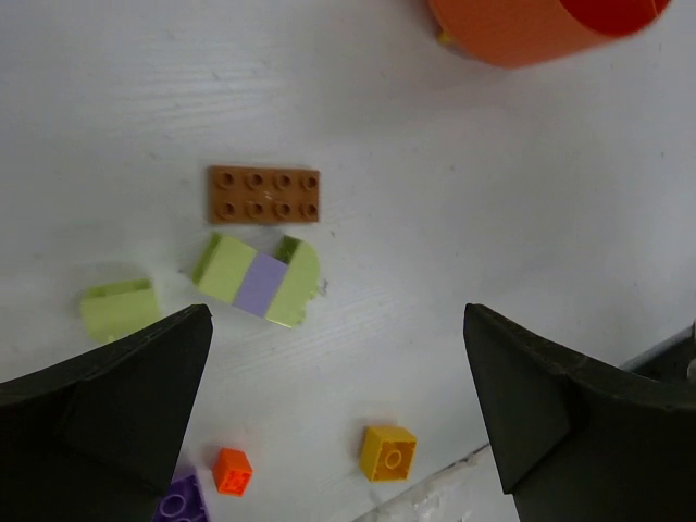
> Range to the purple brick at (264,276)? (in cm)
22.5 centimetres
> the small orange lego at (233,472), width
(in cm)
2.5 centimetres
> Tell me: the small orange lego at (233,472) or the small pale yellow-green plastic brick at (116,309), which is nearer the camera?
the small pale yellow-green plastic brick
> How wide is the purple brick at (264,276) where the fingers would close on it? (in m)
0.018 metres
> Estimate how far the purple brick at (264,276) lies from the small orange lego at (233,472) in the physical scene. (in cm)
11.9 centimetres
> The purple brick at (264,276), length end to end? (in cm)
3.2 centimetres
